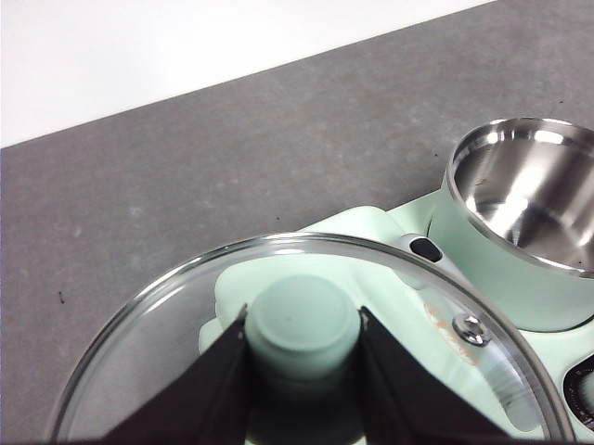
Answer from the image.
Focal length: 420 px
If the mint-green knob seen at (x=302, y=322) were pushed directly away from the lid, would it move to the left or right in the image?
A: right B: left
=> B
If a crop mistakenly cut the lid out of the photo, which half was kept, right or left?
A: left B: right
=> A
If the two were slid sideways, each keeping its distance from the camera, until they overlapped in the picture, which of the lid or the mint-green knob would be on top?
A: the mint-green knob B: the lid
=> A
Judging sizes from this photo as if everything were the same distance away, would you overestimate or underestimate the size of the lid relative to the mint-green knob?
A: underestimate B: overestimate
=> A
